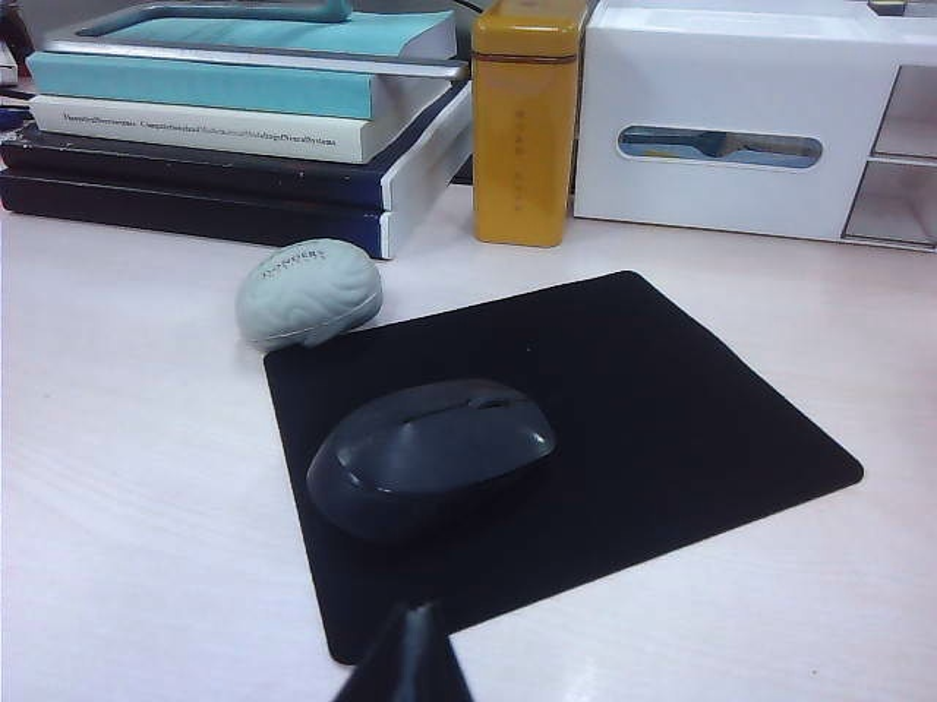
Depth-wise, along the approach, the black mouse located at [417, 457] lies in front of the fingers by 0.124m.
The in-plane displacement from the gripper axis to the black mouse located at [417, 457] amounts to 0.015m left and 0.079m down.
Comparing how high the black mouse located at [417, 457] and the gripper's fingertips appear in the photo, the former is higher.
